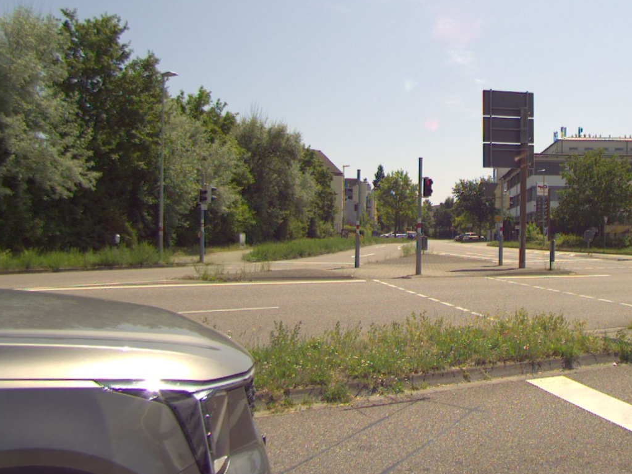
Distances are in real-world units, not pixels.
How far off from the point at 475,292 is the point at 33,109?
1833cm

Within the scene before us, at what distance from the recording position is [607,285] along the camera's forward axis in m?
14.6

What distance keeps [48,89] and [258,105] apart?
21.5 metres

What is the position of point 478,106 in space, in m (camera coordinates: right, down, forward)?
(6.40, -4.90, 23.15)

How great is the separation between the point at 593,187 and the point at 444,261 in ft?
126

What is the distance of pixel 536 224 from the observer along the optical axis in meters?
66.4

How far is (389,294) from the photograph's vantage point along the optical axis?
1259 cm

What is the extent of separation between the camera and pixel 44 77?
24.5 metres

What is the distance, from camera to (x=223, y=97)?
38.4 metres

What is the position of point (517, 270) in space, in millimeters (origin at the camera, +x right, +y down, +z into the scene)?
(6476, 1050, 18876)

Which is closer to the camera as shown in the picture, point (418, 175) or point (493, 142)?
point (418, 175)

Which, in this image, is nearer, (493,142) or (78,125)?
(493,142)

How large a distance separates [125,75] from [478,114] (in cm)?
1451

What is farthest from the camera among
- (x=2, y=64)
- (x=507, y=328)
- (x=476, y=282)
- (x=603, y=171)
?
(x=603, y=171)

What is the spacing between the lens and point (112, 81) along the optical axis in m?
26.3

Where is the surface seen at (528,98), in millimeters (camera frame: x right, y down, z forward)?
(8493, -5344, 23322)

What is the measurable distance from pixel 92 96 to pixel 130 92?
1730mm

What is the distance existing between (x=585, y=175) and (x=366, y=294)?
5079cm

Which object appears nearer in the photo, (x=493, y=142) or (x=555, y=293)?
(x=555, y=293)

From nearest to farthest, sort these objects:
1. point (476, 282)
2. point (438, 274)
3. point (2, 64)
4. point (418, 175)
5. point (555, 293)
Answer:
1. point (555, 293)
2. point (476, 282)
3. point (438, 274)
4. point (418, 175)
5. point (2, 64)

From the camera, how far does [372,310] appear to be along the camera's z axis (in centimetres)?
1023

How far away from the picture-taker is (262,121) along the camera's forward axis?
4523cm

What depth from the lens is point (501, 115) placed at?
23.3 m
